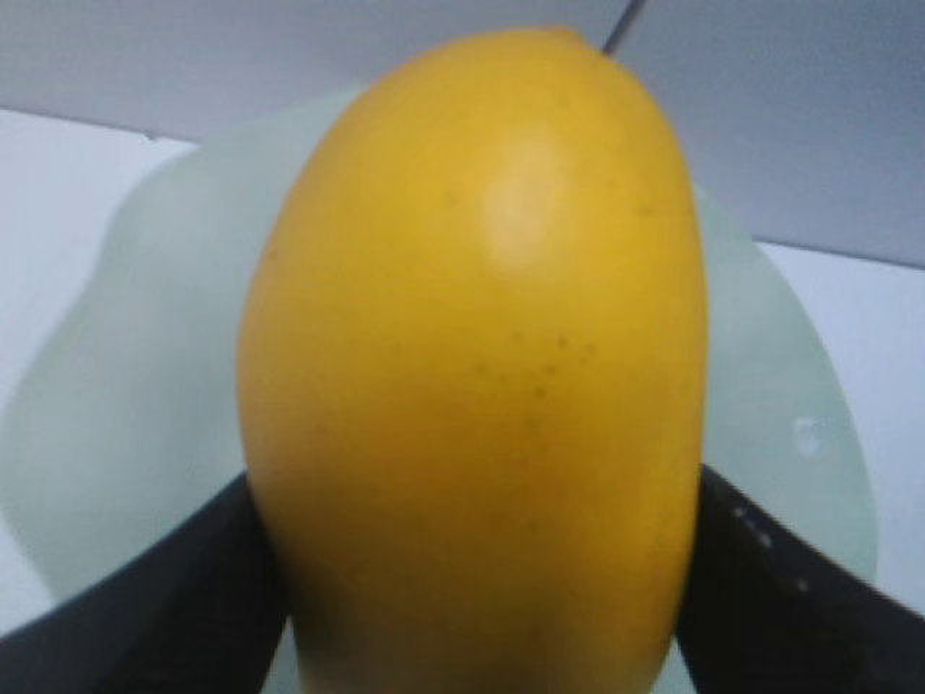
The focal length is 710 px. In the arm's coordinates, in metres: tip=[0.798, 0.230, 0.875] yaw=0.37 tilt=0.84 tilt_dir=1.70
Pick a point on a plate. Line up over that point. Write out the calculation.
Plate: at (120, 437)
Spot straight below the gripper: (476, 508)
Offset right in the image: about -0.075 m
Offset up in the image: about 0.030 m
Image right, in the arm's axes = (cos(yaw), sin(yaw)) = (cos(0.37), sin(0.37)) = (0.932, 0.362)
Image up, in the arm's axes = (-sin(yaw), cos(yaw)) = (-0.362, 0.932)
Move = offset right * image right + offset up * image up = -0.075 * (0.932, 0.362) + 0.030 * (-0.362, 0.932) = (-0.081, 0.001) m
Goal = tip + move = (0.798, 0.230) + (-0.081, 0.001) = (0.717, 0.231) m
Length of the move = sqrt((-0.081)^2 + 0.001^2) = 0.081 m
Lined up already (within 0.02 m)? 0.081 >= 0.02, so no
